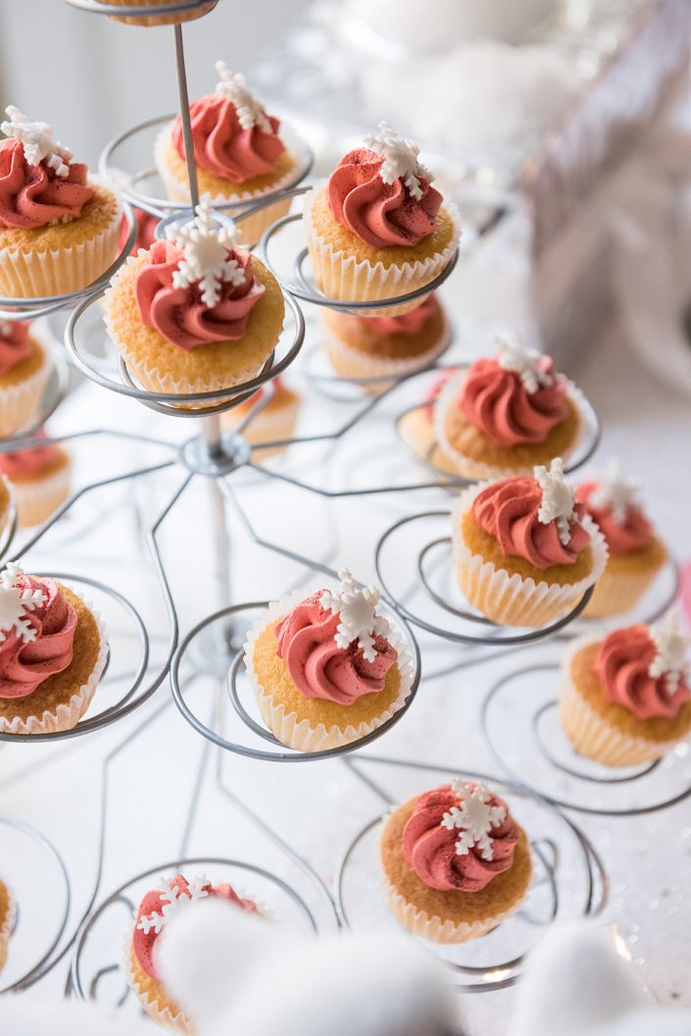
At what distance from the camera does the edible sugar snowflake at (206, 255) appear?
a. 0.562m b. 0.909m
a. 0.562m
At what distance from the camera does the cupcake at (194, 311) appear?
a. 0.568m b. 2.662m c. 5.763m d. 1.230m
a. 0.568m
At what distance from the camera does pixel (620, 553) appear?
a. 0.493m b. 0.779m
b. 0.779m
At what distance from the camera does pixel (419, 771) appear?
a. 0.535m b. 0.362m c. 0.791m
c. 0.791m
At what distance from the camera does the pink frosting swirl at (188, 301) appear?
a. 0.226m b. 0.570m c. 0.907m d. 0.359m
b. 0.570m
